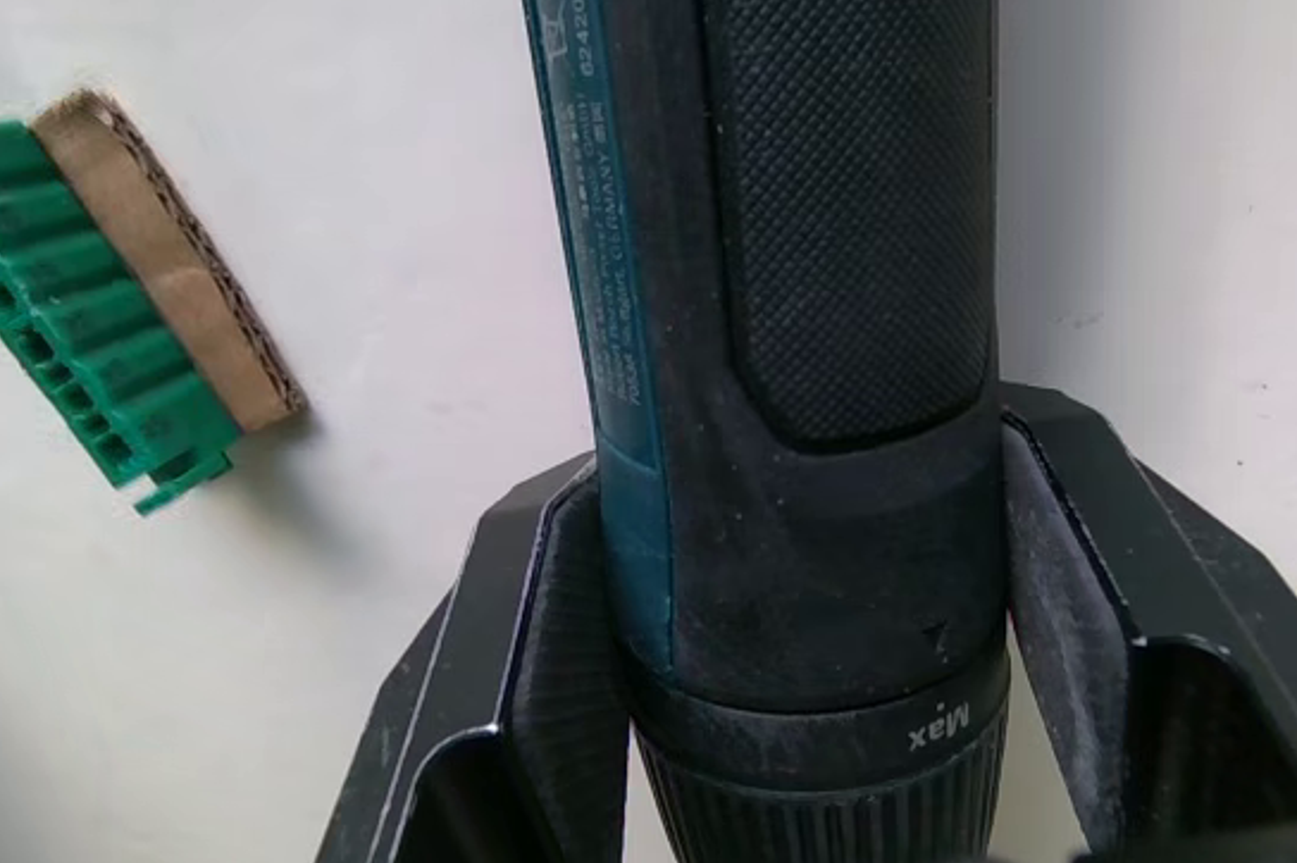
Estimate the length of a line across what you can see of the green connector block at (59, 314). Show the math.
Physical span ≈ 1.6 cm
Edges: (10, 350), (124, 268)
Apparent span = √((124 − 10)² + (350 − 268)²) = 140 px
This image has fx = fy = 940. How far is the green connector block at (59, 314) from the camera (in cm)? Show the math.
Distance from the camera = focal length × physical span / apparent span = 940 × 1.6 / 140 = 10.7 cm
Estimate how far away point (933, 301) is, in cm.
7.1
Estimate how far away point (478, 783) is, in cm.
6.2
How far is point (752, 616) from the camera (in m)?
0.075
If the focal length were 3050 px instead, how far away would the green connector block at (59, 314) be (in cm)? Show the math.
Distance from the camera = focal length × physical span / apparent span = 3050 × 1.6 / 140 = 34.9 cm
